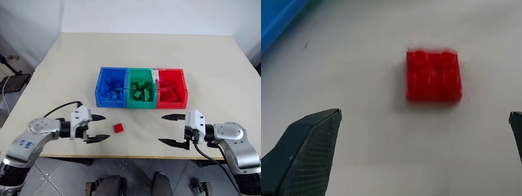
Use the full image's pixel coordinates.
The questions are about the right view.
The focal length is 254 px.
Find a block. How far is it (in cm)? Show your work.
Pixel: (433, 76)
Opposite edges: (406, 76), (460, 76)
Size in the image = 460 - 406 = 54 px
Real size ≈ 3.2 cm
Distance from the camera = focal length · real size / size in the image = 254 · 3.2 / 54 = 15.1 cm
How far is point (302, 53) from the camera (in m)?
0.164
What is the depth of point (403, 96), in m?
0.153
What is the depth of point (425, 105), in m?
0.150
